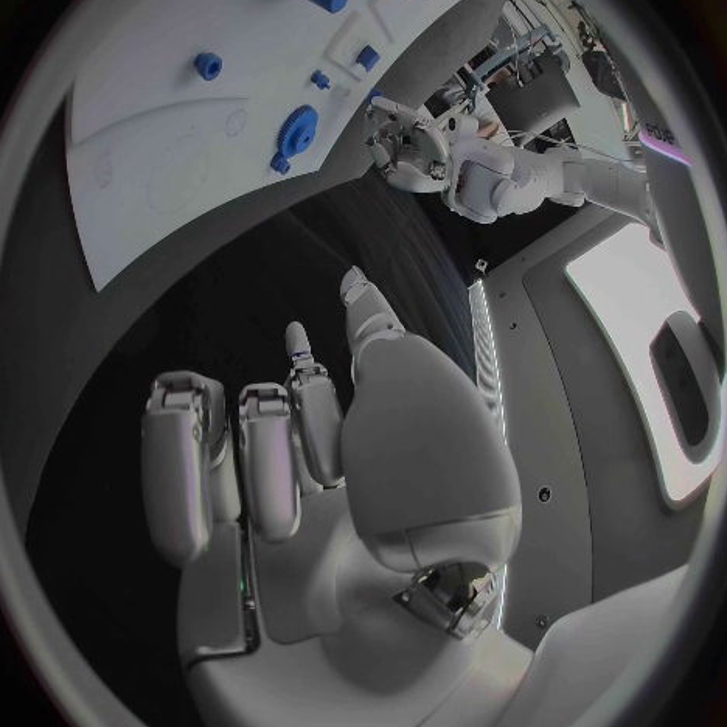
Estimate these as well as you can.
Q: As seen in the photo, which lies farther from the camera: the surface at (443,213) or the surface at (191,194)?
A: surface at (443,213)
Q: Of the surface at (536,375) and the surface at (504,271), which one is farther from the camera?
A: surface at (504,271)
Q: For this image, determine the depth of the surface at (494,340). (in cm)
A: 204
Q: Compared with the surface at (479,295), is the surface at (288,140) farther from the camera? Reply YES or NO.
A: NO.
